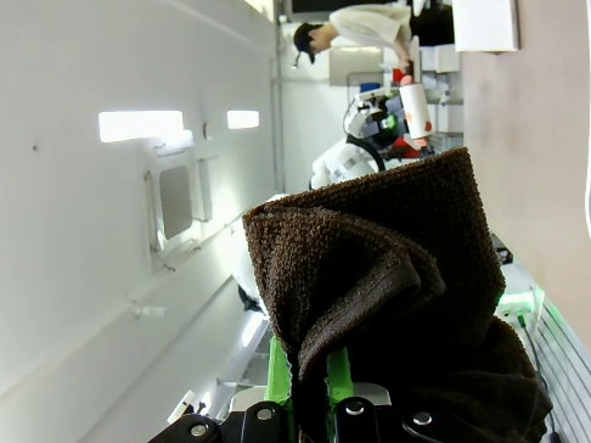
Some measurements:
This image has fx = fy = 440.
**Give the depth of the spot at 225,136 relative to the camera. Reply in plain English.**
Depth: 13.7 feet.

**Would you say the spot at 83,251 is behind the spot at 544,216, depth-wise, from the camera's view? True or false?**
true

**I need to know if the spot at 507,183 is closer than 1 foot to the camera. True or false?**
false

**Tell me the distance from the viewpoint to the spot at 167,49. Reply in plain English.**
The depth is 10.1 feet.

